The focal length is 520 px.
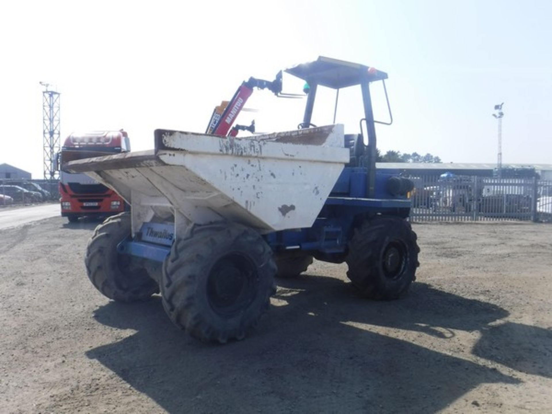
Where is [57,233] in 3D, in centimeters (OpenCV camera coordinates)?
(-615, 74, 1475)

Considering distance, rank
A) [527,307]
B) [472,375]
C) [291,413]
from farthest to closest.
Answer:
[527,307] → [472,375] → [291,413]

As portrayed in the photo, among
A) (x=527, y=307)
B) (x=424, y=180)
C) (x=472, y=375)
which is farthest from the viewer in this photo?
(x=424, y=180)

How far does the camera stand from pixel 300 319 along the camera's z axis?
5.75 metres

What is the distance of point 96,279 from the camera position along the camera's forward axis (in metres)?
6.07

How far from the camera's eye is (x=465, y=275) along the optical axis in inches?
332

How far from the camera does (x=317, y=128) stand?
625 centimetres

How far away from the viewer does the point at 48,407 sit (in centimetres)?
365

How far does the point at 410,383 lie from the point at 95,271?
12.3 ft

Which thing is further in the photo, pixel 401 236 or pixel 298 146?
pixel 401 236

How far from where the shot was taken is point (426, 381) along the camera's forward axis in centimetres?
407

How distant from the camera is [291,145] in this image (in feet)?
17.2

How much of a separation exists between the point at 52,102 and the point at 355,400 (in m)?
47.2

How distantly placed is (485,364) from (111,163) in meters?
3.75

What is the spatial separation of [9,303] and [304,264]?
159 inches

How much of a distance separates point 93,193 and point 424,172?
2956 centimetres

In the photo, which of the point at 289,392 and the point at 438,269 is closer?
the point at 289,392

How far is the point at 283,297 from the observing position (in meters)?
6.88

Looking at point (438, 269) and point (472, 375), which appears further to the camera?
point (438, 269)

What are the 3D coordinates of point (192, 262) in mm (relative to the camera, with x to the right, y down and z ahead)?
(-731, 488, 4566)

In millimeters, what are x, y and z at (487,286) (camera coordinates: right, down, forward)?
(3068, 1149, 7594)

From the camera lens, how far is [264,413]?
352 cm

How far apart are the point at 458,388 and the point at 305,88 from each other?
4883mm
